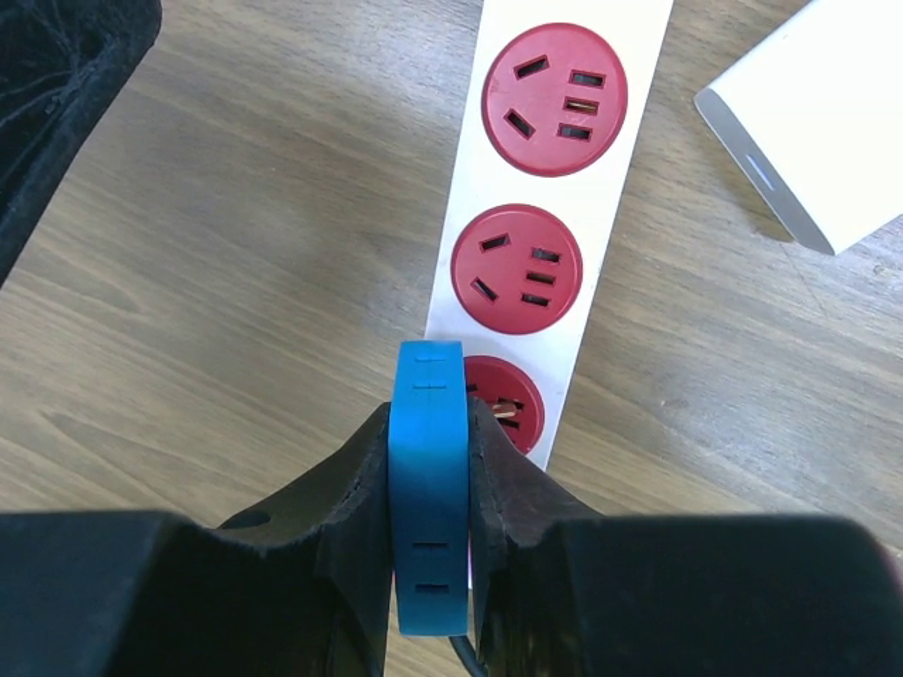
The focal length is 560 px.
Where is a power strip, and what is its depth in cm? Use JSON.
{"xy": [566, 66], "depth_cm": 13.8}
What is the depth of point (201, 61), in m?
0.189
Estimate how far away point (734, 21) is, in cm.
15.3
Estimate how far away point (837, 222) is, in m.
0.135
